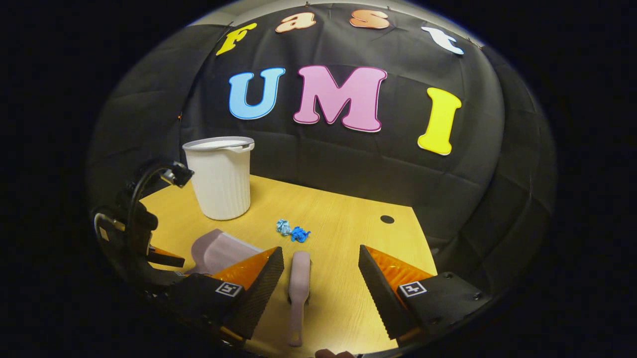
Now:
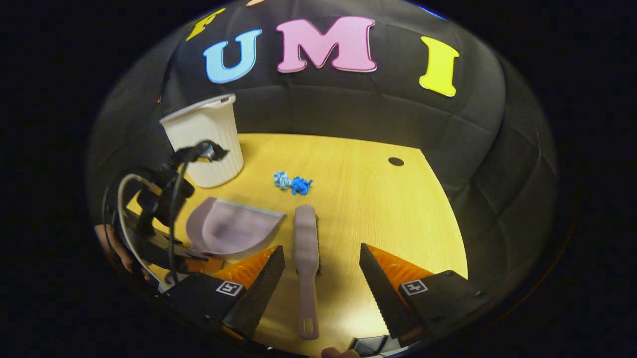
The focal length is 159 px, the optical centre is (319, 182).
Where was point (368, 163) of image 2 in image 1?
[362, 220]
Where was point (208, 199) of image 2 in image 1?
[214, 230]
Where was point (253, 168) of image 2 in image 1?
[257, 212]
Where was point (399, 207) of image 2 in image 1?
hidden
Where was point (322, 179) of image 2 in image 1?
[319, 231]
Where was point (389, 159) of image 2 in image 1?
[381, 217]
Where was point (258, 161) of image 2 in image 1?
[263, 206]
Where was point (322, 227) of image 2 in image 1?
[315, 269]
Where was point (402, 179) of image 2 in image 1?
[391, 235]
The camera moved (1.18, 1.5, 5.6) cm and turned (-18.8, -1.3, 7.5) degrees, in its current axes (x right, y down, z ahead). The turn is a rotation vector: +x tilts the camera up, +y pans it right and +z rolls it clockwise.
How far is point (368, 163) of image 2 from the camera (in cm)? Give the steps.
In image 1: (362, 220)
Lens distortion: too large to triangulate
Depth ~ 44.0 cm
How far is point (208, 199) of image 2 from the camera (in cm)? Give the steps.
In image 1: (214, 230)
Lens distortion: too large to triangulate
Depth ~ 28.9 cm
